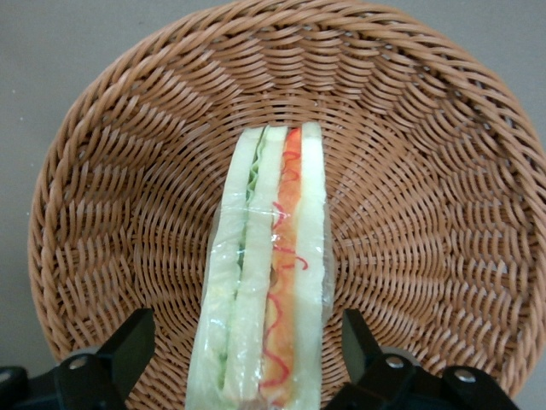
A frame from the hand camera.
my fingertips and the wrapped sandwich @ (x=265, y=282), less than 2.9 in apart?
Yes
